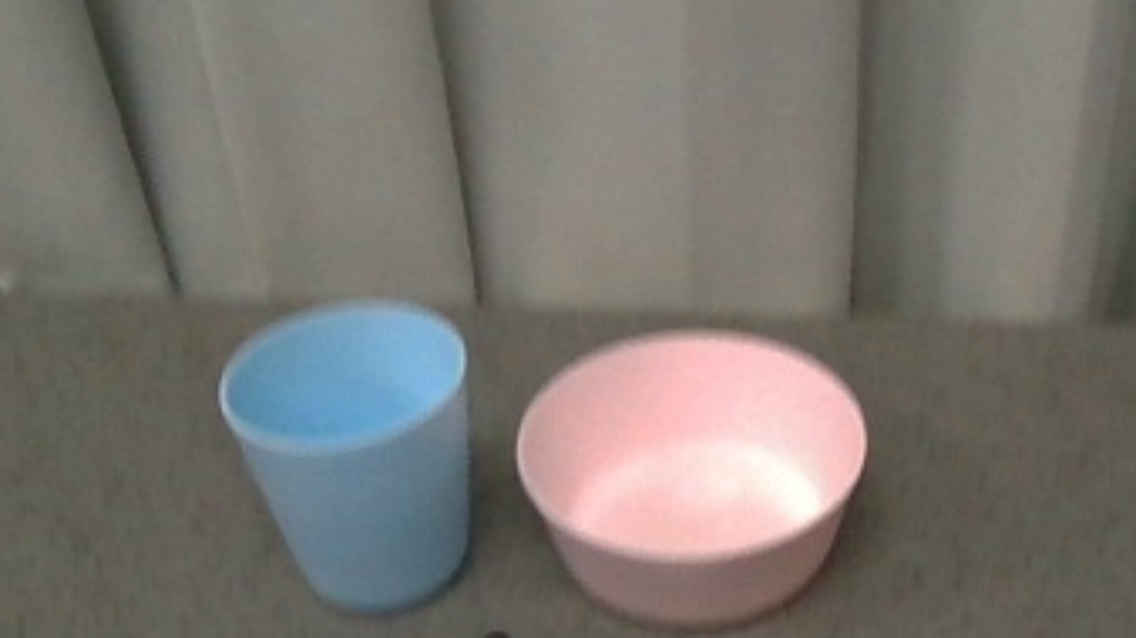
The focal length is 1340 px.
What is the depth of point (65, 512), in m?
0.499
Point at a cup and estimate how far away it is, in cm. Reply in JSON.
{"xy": [344, 401], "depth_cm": 46.3}
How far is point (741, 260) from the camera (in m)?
0.591
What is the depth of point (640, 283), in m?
0.605
